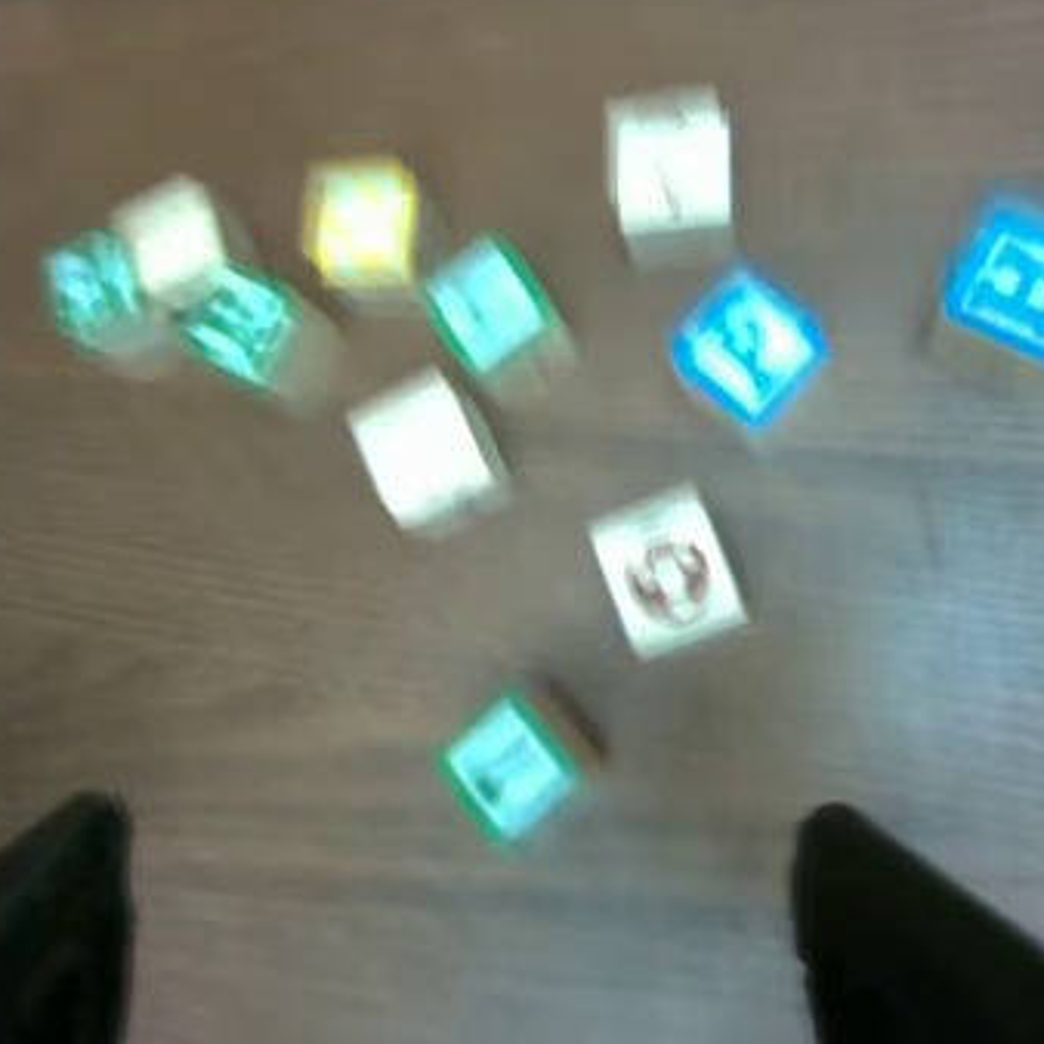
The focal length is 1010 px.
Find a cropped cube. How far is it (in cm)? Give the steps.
Location: (662, 560)
Endpoints: (640, 505), (694, 643)
Size in pixels = sqrt((694 - 640)^2 + (643 - 505)^2) = 148 px
Actual size: about 3.7 cm
Depth = focal length * actual size / size in pixels = 1010 * 3.7 / 148 = 25.2 cm
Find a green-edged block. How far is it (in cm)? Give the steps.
Location: (511, 770)
Endpoints: (473, 724), (545, 813)
Size in pixels = sqrt((545 - 473)^2 + (813 - 724)^2) = 114 px
Actual size: about 2.8 cm
Depth = focal length * actual size / size in pixels = 1010 * 2.8 / 114 = 24.8 cm
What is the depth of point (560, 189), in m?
0.312
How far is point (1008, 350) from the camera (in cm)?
23.9
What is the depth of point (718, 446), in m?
0.283
